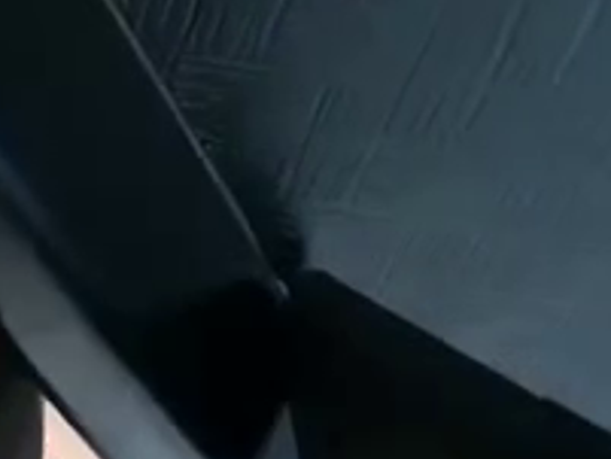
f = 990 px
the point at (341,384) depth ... 3 inches.
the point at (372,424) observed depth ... 3 inches.
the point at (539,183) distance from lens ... 5 inches.
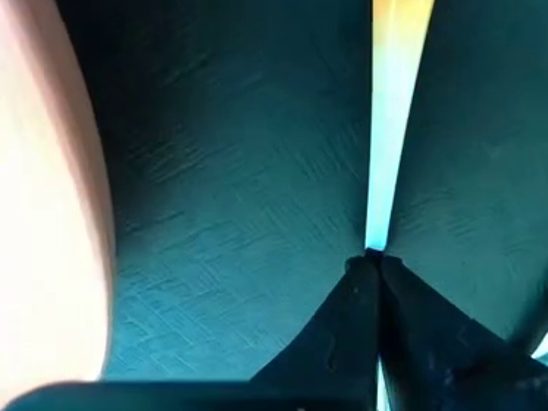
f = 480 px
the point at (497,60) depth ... 3 inches.
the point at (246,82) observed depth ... 4 inches.
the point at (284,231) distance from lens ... 5 inches.
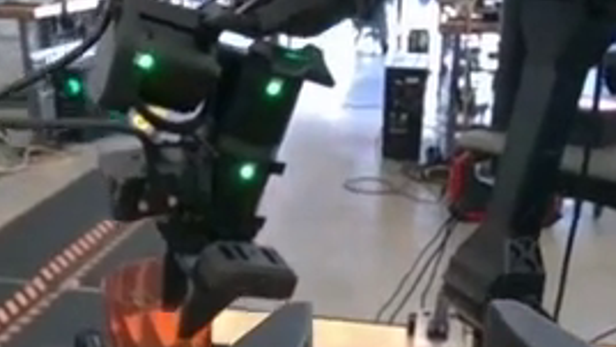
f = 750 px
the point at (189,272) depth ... 20 inches.
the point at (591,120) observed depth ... 40 inches.
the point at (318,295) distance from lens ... 112 inches.
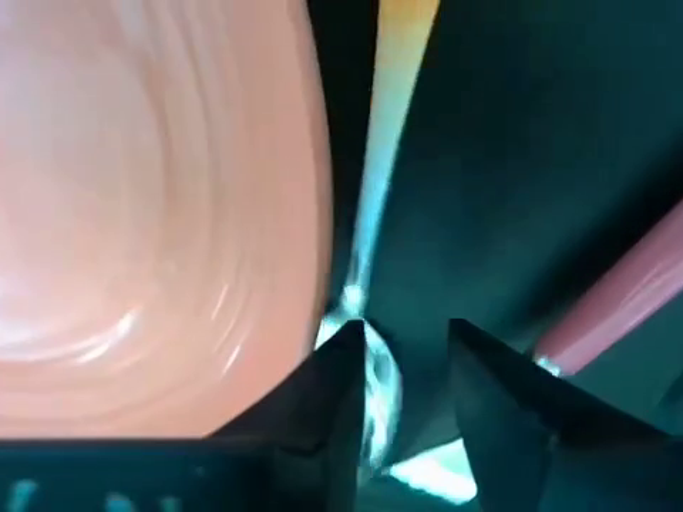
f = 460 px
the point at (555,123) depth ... 4 inches.
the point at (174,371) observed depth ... 5 inches.
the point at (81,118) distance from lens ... 4 inches.
